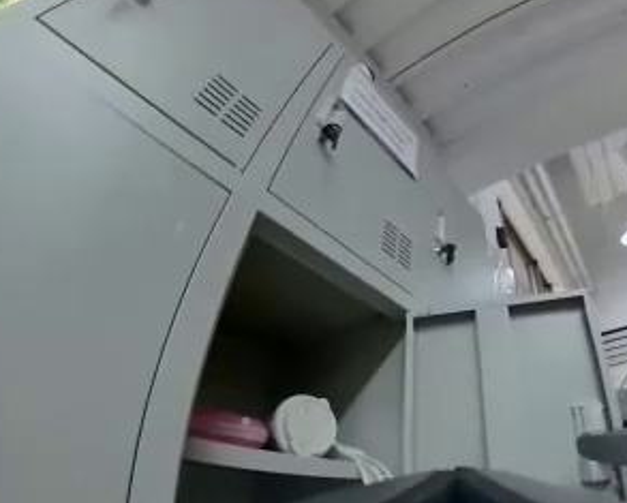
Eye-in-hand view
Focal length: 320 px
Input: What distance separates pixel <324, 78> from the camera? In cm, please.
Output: 53.0 cm, roughly.
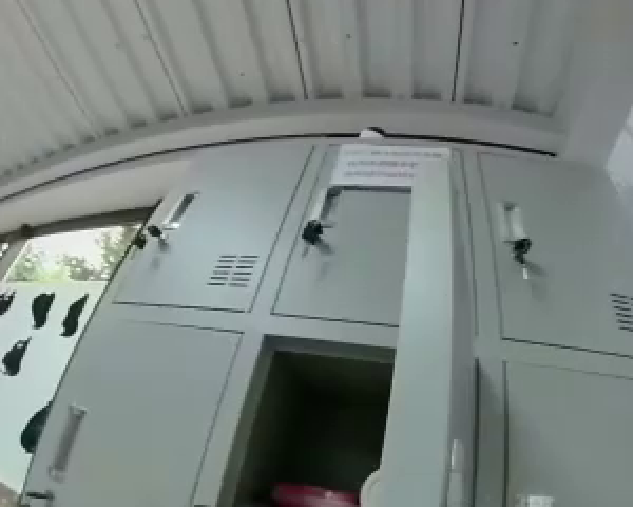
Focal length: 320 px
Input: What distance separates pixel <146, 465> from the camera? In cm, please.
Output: 28.6 cm, roughly.
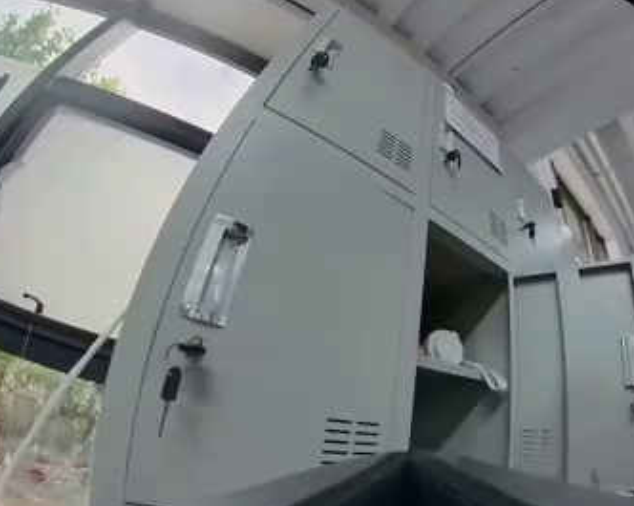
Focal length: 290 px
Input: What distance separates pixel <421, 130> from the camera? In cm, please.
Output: 52.9 cm, roughly.
